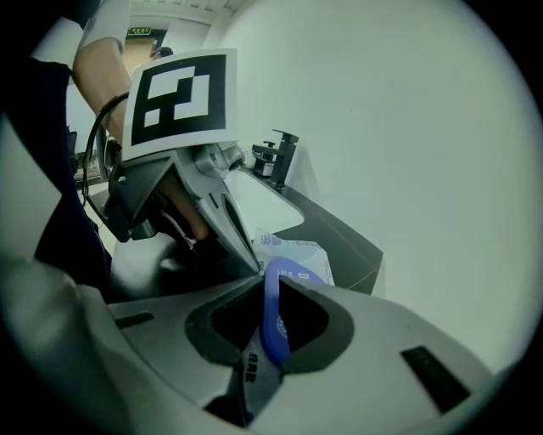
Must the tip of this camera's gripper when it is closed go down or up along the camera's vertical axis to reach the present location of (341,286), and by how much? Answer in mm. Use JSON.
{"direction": "down", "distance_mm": 51}

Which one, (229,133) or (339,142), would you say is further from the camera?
(339,142)

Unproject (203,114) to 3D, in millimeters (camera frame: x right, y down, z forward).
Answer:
(-42, -62, 60)

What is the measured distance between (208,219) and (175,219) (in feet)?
0.117

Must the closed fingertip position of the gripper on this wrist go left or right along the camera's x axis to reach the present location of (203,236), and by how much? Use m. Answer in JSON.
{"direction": "left", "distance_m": 0.050}

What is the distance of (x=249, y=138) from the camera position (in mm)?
610

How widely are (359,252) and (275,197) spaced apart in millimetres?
276

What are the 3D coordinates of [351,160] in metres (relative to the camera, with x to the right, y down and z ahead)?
(0.215, -0.149, 0.296)

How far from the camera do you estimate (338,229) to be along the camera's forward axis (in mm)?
299

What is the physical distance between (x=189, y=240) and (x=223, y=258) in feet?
0.116

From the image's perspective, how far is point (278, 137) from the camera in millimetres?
466

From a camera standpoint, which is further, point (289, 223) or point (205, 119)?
point (289, 223)

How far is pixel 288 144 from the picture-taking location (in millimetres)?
369

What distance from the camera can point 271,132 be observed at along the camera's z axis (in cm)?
48.9

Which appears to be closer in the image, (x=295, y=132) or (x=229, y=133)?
(x=229, y=133)

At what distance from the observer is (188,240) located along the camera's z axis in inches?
4.07

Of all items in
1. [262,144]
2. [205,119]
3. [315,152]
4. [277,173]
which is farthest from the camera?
[262,144]

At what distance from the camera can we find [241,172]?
528 mm

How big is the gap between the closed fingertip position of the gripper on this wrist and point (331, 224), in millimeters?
261

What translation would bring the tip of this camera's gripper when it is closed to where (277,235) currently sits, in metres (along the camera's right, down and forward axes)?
(0.017, -0.018, 0.119)

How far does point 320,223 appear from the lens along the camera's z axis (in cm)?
30.4

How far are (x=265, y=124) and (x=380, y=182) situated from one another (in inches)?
20.17

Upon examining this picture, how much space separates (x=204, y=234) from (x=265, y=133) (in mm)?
567

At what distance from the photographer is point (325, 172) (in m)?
0.360

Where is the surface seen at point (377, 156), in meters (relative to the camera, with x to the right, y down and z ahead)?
(0.258, -0.144, 0.245)

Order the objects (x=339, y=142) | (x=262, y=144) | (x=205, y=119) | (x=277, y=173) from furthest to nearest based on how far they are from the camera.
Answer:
(x=262, y=144)
(x=277, y=173)
(x=339, y=142)
(x=205, y=119)
